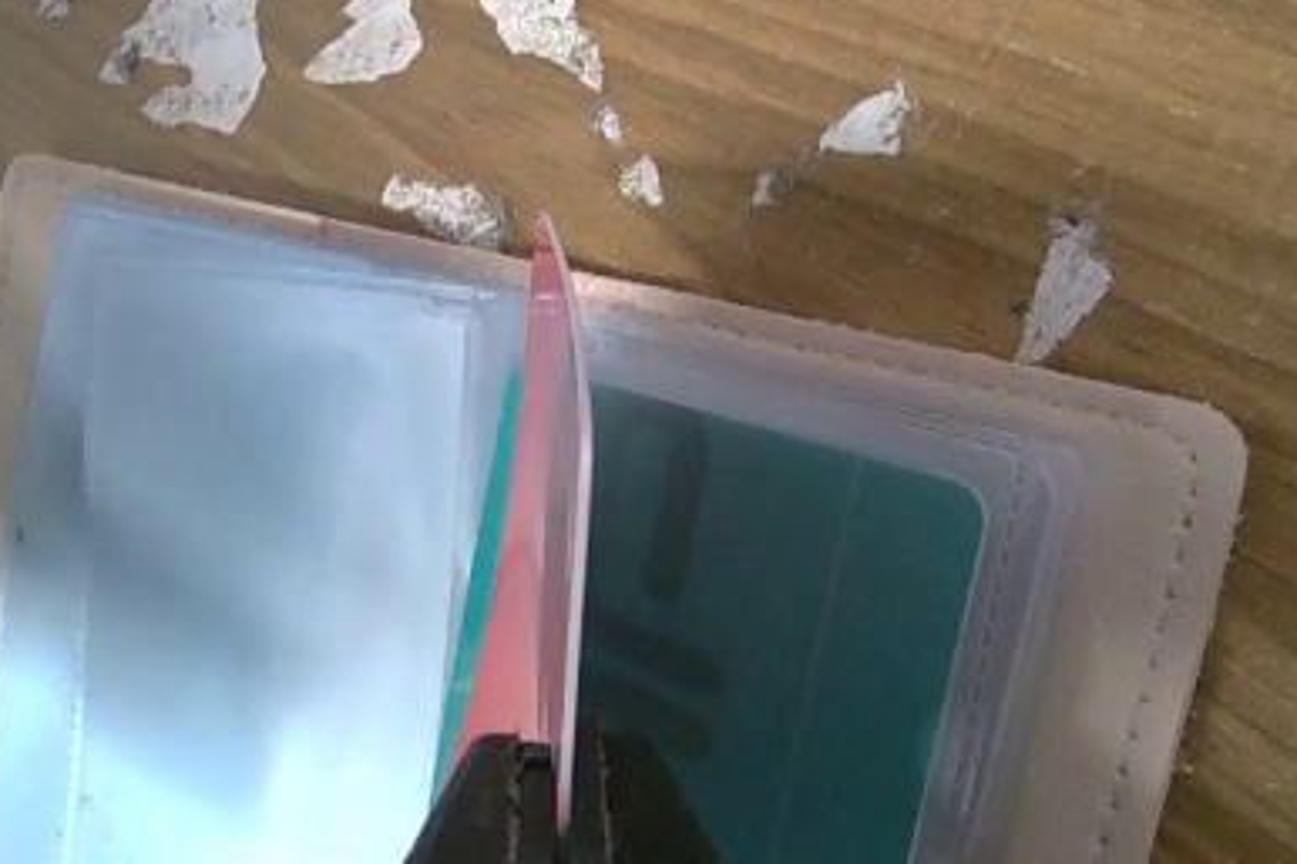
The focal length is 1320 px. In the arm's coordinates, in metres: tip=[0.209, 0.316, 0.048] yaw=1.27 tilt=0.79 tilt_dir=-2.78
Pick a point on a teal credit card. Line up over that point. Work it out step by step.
Teal credit card: pixel (777, 579)
Going straight down, the gripper lands at: (753, 747)
Gap right in the picture: about 0.003 m
Gap up in the picture: about 0.016 m
Picture right, in the arm's axes = (cos(yaw), sin(yaw)) = (cos(1.27), sin(1.27)) = (0.296, 0.955)
Picture up, in the arm's axes = (-sin(yaw), cos(yaw)) = (-0.955, 0.296)
Move = gap right * picture right + gap up * picture up = 0.003 * (0.296, 0.955) + 0.016 * (-0.955, 0.296) = (-0.014, 0.008) m
New position = tip + move = (0.209, 0.316) + (-0.014, 0.008) = (0.195, 0.324) m
Distance to move = sqrt((-0.014)^2 + 0.008^2) = 0.016 m
Lined up already (within 0.02 m)? 0.016 < 0.02, so yes
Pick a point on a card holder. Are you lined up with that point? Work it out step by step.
Card holder: pixel (1100, 485)
Going straight down, the gripper lands at: (753, 747)
Gap right in the picture: about 0.031 m
Gap up in the picture: about 0.023 m
Picture right, in the arm's axes = (cos(yaw), sin(yaw)) = (cos(1.27), sin(1.27)) = (0.296, 0.955)
Picture up, in the arm's axes = (-sin(yaw), cos(yaw)) = (-0.955, 0.296)
Move = gap right * picture right + gap up * picture up = 0.031 * (0.296, 0.955) + 0.023 * (-0.955, 0.296) = (-0.013, 0.036) m
New position = tip + move = (0.209, 0.316) + (-0.013, 0.036) = (0.196, 0.352) m
Distance to move = sqrt((-0.013)^2 + 0.036^2) = 0.038 m
Lined up (within 0.02 m)? 0.038 >= 0.02, so no
